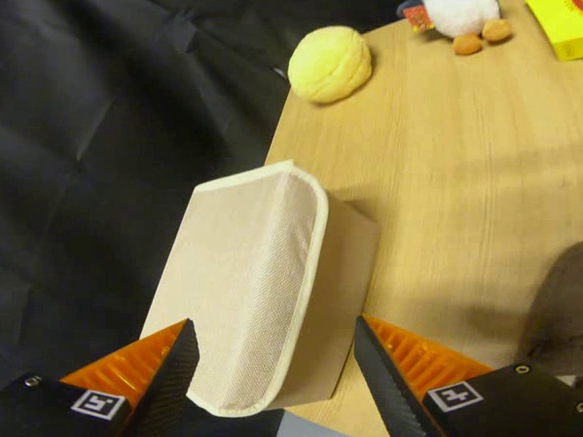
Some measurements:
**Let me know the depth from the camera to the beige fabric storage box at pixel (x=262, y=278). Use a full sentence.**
The beige fabric storage box at pixel (x=262, y=278) has a depth from the camera of 9.7 in.

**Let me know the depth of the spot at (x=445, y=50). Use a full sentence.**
The spot at (x=445, y=50) has a depth from the camera of 16.5 in.

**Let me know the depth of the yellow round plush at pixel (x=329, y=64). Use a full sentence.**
The yellow round plush at pixel (x=329, y=64) has a depth from the camera of 18.8 in.

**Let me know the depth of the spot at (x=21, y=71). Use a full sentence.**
The spot at (x=21, y=71) has a depth from the camera of 21.1 in.

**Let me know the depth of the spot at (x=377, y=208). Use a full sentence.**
The spot at (x=377, y=208) has a depth from the camera of 16.2 in.

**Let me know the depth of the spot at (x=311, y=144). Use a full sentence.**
The spot at (x=311, y=144) has a depth from the camera of 22.2 in.

